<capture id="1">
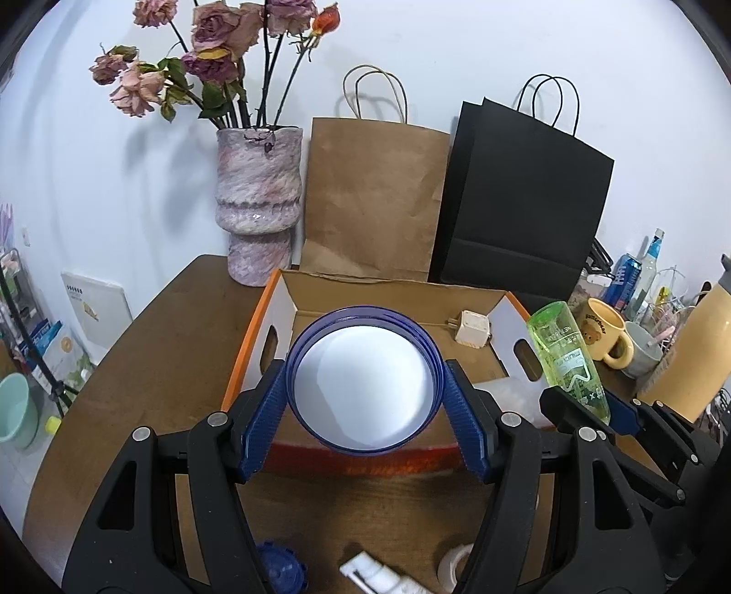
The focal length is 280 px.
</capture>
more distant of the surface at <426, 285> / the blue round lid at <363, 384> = surface at <426, 285>
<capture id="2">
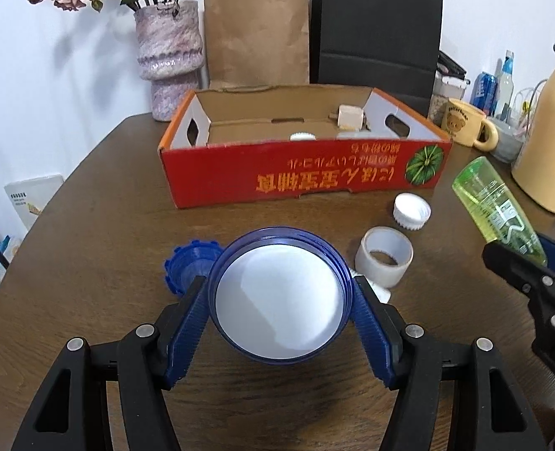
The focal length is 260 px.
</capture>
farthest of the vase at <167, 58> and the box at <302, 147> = vase
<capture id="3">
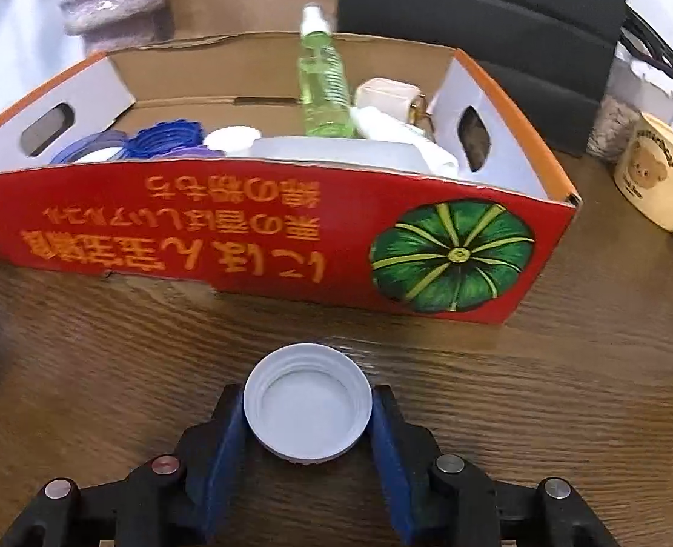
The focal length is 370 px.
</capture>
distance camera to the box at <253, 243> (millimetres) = 130
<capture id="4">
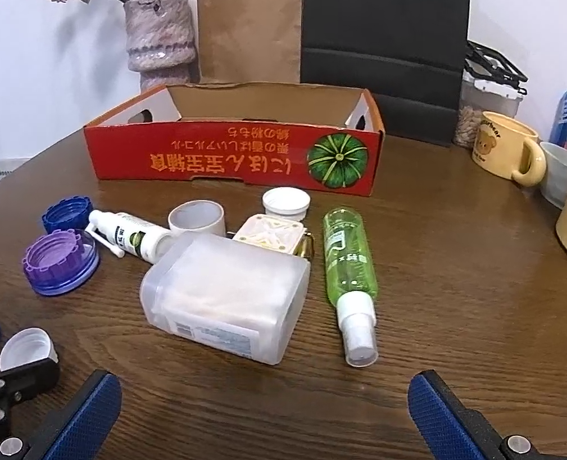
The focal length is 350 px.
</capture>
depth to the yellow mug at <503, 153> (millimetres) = 406
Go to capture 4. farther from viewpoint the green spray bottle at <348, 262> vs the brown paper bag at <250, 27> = brown paper bag
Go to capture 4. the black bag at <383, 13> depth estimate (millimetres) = 425
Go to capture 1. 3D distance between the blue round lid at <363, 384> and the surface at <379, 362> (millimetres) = 12
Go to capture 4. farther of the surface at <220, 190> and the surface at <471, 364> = surface at <220, 190>
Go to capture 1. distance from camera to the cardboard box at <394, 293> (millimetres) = 365
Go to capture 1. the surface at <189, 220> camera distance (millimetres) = 471
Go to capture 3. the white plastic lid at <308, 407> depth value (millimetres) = 113
